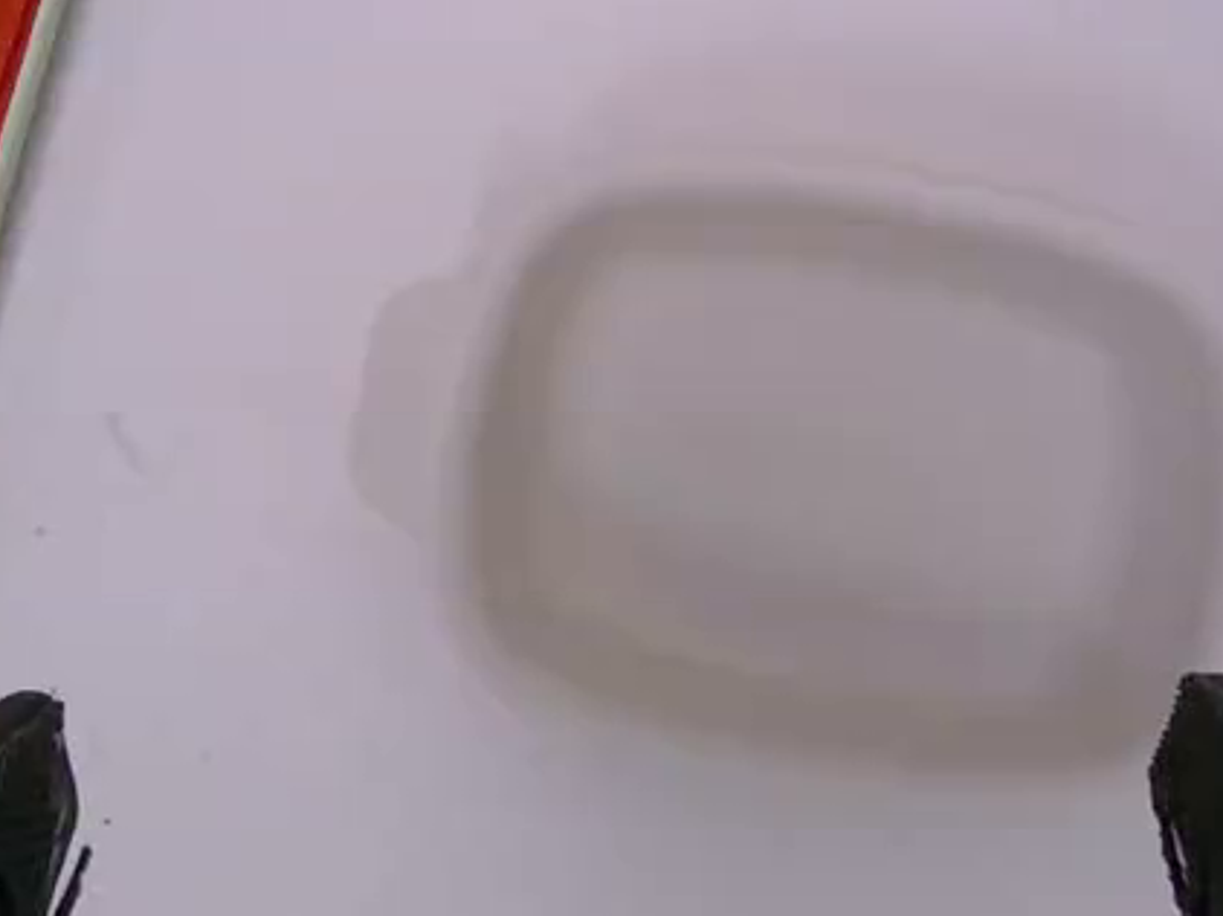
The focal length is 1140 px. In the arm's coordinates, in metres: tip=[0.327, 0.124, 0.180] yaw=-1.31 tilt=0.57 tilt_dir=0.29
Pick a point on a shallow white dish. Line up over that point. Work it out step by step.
Shallow white dish: pixel (844, 465)
Spot straight below the gripper: (642, 556)
Error right in the image ≈ 0.055 m
Error up in the image ≈ 0.024 m
Image right, in the arm's axes = (cos(yaw), sin(yaw)) = (cos(-1.31), sin(-1.31)) = (0.258, -0.966)
Image up, in the arm's axes = (-sin(yaw), cos(yaw)) = (0.966, 0.258)
Move = error right × image right + error up × image up = 0.055 × (0.258, -0.966) + 0.024 × (0.966, 0.258) = (0.037, -0.047) m
Target = tip + move = (0.327, 0.124) + (0.037, -0.047) = (0.364, 0.077) m
Distance to move = √(0.037² + (-0.047)²) = 0.060 m
Lined up already (within 0.02 m)? 0.060 ≥ 0.02, so no
